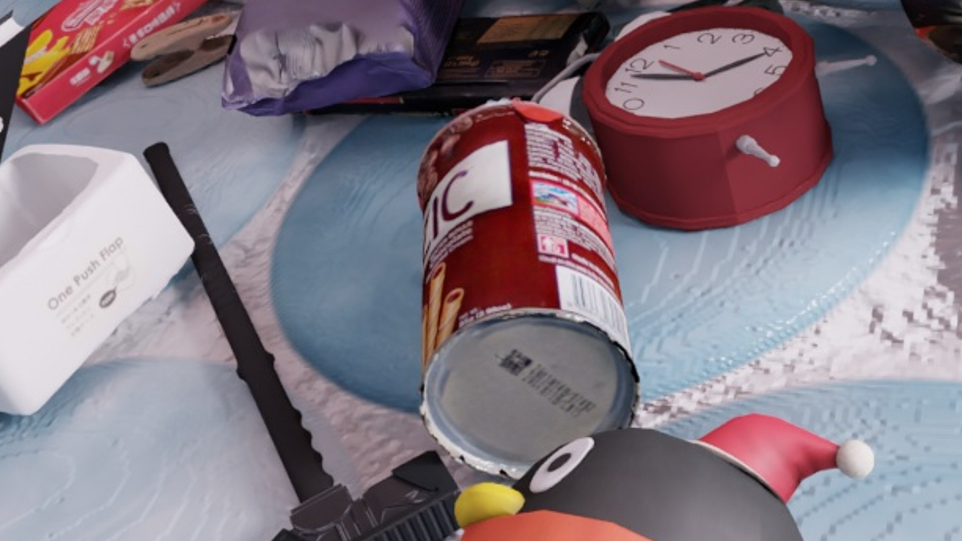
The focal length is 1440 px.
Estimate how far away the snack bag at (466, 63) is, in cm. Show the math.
Endpoints: (310, 112), (595, 51)
True size ~ 14.1 cm
Size in pixels = sqrt((595 - 310)**2 + (112 - 51)**2) = 291 px
Depth = focal length * true size / size in pixels = 1440 * 14.1 / 291 = 69.8 cm
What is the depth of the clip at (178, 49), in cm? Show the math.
Endpoints: (130, 57), (239, 17)
True size ~ 6.4 cm
Size in pixels = sqrt((239 - 130)**2 + (57 - 17)**2) = 116 px
Depth = focal length * true size / size in pixels = 1440 * 6.4 / 116 = 79.4 cm
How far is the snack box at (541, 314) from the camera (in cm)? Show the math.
Endpoints: (510, 100), (519, 477)
True size ~ 12.9 cm
Size in pixels = sqrt((519 - 510)**2 + (477 - 100)**2) = 377 px
Depth = focal length * true size / size in pixels = 1440 * 12.9 / 377 = 49.3 cm
